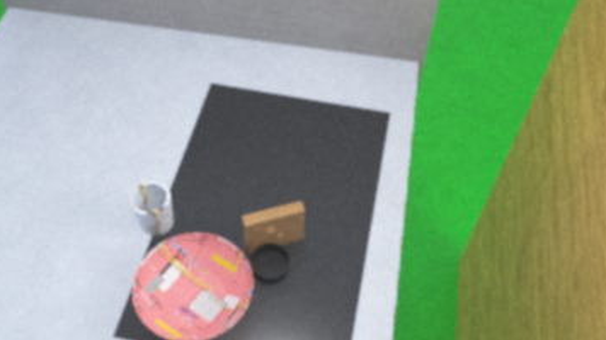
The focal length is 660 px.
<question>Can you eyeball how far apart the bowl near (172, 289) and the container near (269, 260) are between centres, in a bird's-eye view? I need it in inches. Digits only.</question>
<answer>6</answer>
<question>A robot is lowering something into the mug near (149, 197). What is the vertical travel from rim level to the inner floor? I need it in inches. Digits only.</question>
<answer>3</answer>
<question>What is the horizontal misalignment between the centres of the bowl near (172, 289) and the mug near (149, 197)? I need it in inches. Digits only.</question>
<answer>7</answer>
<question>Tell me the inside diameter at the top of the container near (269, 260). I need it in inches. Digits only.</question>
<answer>3</answer>
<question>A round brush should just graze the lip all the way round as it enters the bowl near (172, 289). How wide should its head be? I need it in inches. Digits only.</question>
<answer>8</answer>
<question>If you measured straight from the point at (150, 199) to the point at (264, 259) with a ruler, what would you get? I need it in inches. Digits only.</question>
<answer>9</answer>
